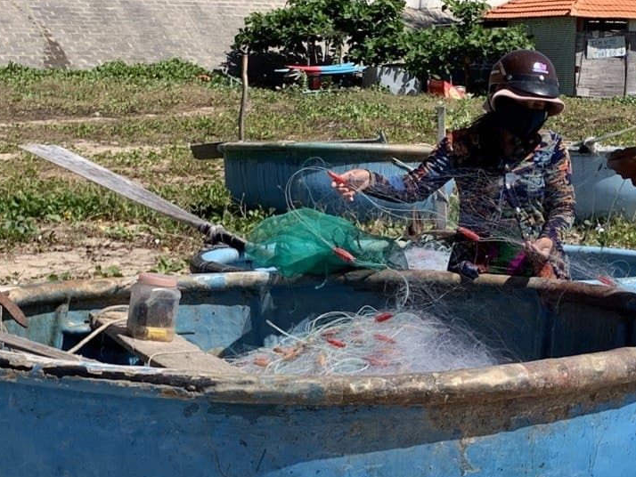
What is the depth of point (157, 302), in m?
3.73
